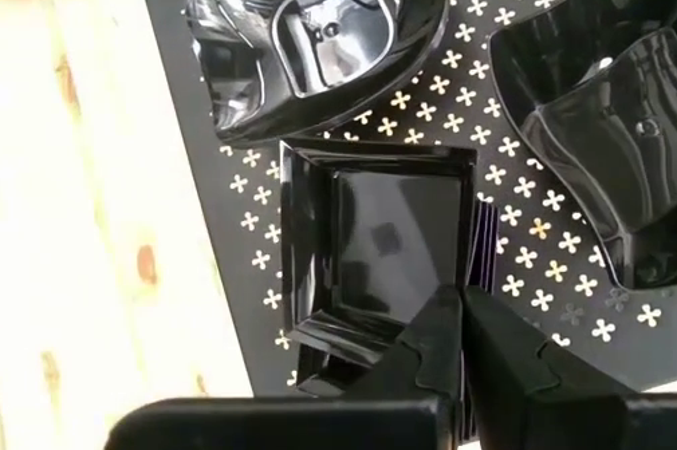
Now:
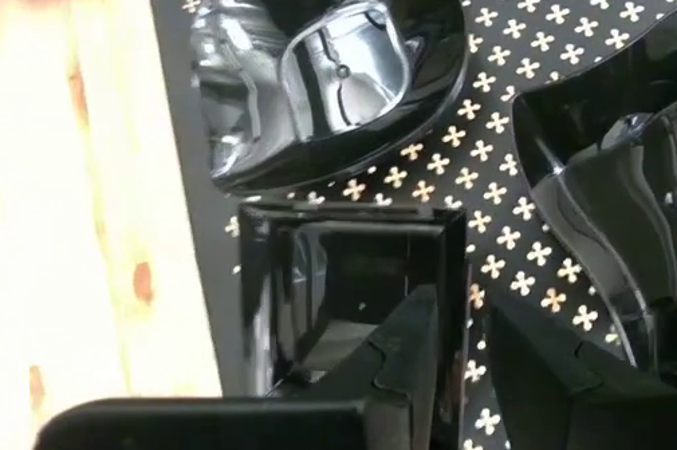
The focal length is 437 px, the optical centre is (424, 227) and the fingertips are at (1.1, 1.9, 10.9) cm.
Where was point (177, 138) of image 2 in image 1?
[177, 104]
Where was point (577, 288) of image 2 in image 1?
[561, 216]
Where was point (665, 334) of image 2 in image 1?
[640, 248]
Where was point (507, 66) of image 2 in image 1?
[485, 16]
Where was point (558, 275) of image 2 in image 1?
[543, 205]
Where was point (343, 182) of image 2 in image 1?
[339, 133]
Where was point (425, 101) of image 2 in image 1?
[410, 48]
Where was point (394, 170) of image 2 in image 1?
[386, 121]
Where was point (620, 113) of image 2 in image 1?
[592, 55]
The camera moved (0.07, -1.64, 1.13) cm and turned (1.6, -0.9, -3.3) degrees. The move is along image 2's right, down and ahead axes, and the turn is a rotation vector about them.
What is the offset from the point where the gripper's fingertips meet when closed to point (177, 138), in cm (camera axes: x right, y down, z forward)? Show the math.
Same point in image 1: (177, 104)
Lens distortion: small
Corrected for the turn = (177, 104) rotated by (-1.6, 0.9, 3.3) degrees = (195, 105)
Parallax in y = 105 - 138 = -33 px
Pixels from centre = 105 - 227 = -122 px
Depth = (focal length × move down - pixels from centre × move ahead) / parallax = (437 × (-1.64) - (-122) × 1.13) / (-33) = (-716.68 - (-137.86)) / (-33) = -578.82 / (-33) = 17.5 cm
Right of the camera = (x - centre x) × depth / focal length = (177 - 424) × 17.5 / 437 = -9.9 cm
Down from the camera = (y - centre y) × depth / focal length = (138 - 227) × 17.5 / 437 = -3.6 cm
Offset = (right, down, depth) - fingertips = (-9.9, -3.6, 17.5) - (1.1, 1.9, 10.9) = (-11.0, -5.5, 6.6) cm
Between the fingers? no
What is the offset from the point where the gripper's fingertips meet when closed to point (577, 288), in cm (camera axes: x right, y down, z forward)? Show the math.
Same point in image 1: (561, 216)
Lens distortion: small
Corrected for the turn = (561, 216) rotated by (-1.6, 0.9, 3.3) degrees = (569, 236)
Parallax in y = 236 - 288 = -52 px
Pixels from centre = 236 - 227 = 9 px
Depth = (focal length × move down - pixels from centre × move ahead) / parallax = (437 × (-1.64) - 9 × 1.13) / (-52) = (-716.68 - 10.17) / (-52) = -726.85 / (-52) = 14.0 cm
Right of the camera = (x - centre x) × depth / focal length = (577 - 424) × 14.0 / 437 = 4.9 cm
Down from the camera = (y - centre y) × depth / focal length = (288 - 227) × 14.0 / 437 = 2.0 cm
Offset = (right, down, depth) - fingertips = (4.9, 2.0, 14.0) - (1.1, 1.9, 10.9) = (3.8, 0.1, 3.1) cm
Between the fingers? no
